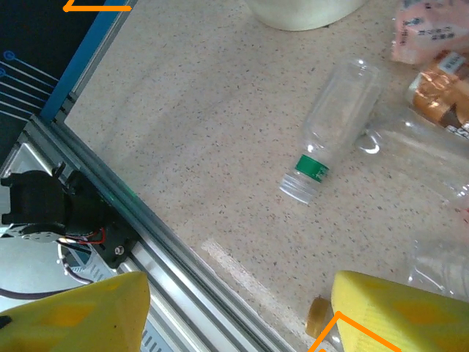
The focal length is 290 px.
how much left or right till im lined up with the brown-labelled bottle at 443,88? 0.189 metres right
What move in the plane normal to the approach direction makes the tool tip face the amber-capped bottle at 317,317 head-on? 0.080 metres right and 0.176 metres down
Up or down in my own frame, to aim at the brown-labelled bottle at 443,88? up
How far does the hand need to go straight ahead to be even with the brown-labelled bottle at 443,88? approx. 0.204 metres
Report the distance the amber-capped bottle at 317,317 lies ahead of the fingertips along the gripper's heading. approx. 0.126 metres
